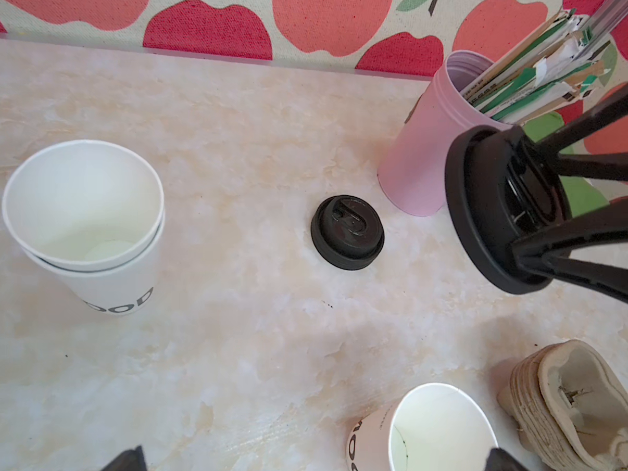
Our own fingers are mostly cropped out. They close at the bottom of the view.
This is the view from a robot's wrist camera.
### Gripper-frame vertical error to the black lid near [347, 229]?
Down 2.3in

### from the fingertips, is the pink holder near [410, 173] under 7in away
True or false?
False

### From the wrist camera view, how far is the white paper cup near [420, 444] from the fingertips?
10.7in

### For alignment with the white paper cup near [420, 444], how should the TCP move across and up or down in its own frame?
Right 3.9in / down 7.8in

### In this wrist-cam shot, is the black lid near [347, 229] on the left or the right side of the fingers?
Right

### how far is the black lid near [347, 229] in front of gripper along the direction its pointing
12.3in

